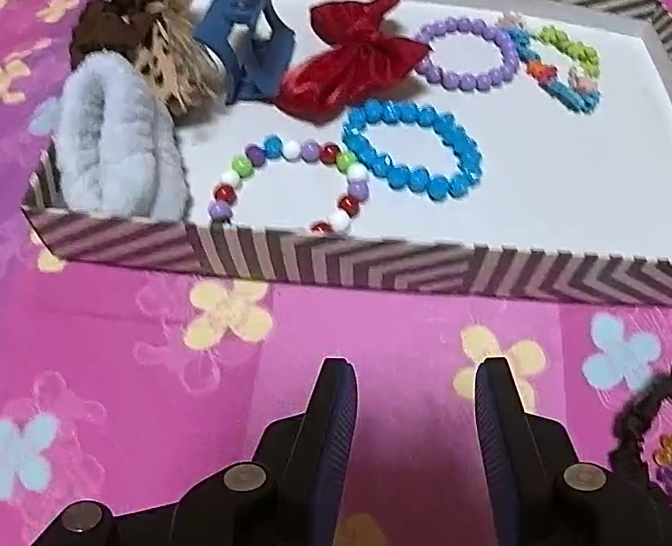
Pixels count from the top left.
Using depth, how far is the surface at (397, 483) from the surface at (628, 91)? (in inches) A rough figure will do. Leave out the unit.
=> 10
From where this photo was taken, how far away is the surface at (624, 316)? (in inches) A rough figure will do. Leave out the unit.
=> 8
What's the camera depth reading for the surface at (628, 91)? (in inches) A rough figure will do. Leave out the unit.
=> 11
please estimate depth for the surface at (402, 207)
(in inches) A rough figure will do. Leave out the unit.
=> 9
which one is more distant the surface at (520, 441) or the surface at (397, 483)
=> surface at (397, 483)
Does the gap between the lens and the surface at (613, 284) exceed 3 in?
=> Yes.
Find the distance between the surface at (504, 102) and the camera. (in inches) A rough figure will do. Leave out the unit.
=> 11
